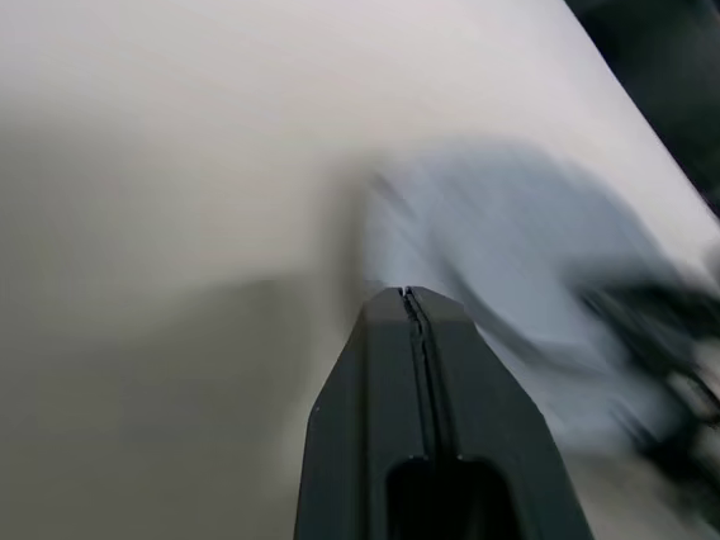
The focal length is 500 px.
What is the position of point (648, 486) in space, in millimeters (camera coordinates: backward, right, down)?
(-184, 107, 80)

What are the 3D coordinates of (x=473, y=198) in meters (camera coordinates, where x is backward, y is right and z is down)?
(-0.171, 0.039, -0.025)

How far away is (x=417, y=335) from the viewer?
0.249 feet

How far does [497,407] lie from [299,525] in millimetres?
27

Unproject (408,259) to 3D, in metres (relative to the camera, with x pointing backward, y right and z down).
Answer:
(-0.139, 0.014, -0.003)

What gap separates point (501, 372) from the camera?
6.8 cm

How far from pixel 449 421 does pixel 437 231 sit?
0.308 ft

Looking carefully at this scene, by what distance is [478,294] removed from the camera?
0.14 metres

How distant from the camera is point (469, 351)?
0.07 meters

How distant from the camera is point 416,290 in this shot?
9.1 cm

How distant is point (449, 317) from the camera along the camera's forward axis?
0.08 m

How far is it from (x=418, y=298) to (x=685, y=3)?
1082 millimetres

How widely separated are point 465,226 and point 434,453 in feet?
0.35

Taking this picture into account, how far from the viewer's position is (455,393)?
0.210 feet

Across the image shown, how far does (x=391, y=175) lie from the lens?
6.19 inches

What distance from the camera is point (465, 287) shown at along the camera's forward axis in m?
0.14
